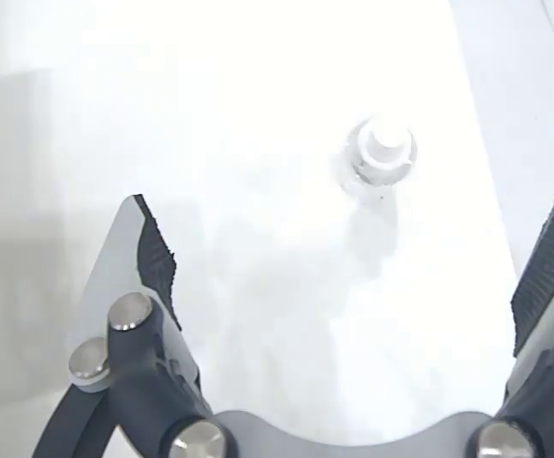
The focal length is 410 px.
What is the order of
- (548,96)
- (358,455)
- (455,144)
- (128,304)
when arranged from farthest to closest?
(548,96) → (455,144) → (128,304) → (358,455)

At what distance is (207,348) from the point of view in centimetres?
31.7

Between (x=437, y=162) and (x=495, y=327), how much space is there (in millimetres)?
124

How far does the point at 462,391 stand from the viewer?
11.60 inches

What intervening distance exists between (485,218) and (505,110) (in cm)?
64.0

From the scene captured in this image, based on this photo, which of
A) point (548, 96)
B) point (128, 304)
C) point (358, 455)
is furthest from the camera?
point (548, 96)

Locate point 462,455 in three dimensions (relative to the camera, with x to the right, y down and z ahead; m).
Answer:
(0.027, 0.034, 0.064)

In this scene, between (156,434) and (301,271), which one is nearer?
(156,434)

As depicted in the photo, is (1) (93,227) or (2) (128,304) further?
(1) (93,227)

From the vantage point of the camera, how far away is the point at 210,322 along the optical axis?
316 millimetres

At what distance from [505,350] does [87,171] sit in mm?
321

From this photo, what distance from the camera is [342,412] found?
1.005ft

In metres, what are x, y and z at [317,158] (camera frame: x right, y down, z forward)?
(0.026, -0.046, 0.302)

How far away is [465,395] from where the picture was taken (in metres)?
0.295

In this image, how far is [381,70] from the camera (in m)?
0.293

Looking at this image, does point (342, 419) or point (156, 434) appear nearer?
point (156, 434)

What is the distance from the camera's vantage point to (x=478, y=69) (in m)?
0.799

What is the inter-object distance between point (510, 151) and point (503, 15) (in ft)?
1.037

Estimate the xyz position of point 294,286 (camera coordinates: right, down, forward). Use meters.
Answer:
(0.011, 0.042, 0.308)

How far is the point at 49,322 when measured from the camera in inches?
13.01

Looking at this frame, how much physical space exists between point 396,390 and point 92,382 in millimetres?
249

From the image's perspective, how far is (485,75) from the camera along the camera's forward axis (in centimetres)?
79.7

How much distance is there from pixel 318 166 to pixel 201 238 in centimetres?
9.4
